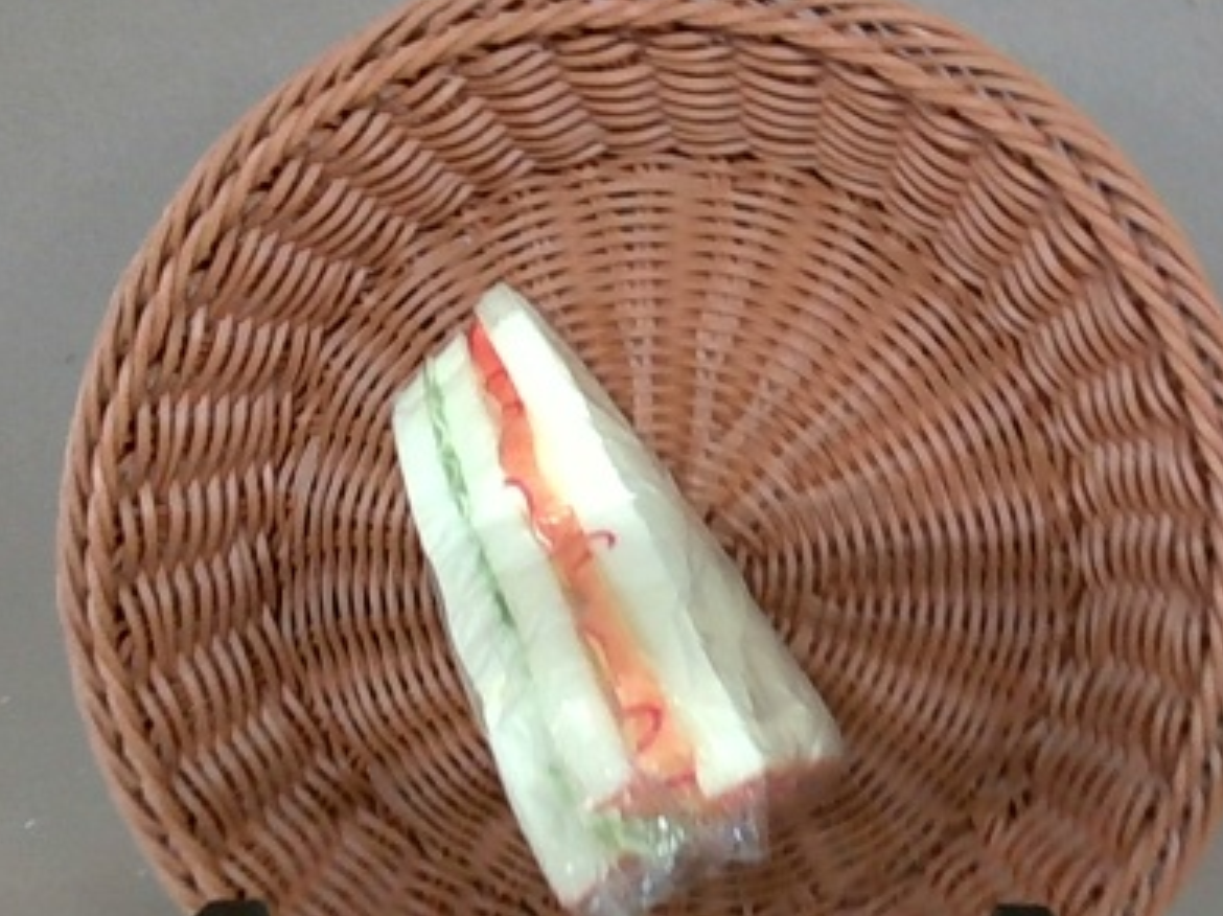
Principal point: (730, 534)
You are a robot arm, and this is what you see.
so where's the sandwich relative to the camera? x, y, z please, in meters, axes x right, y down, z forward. (-0.026, 0.016, 0.243)
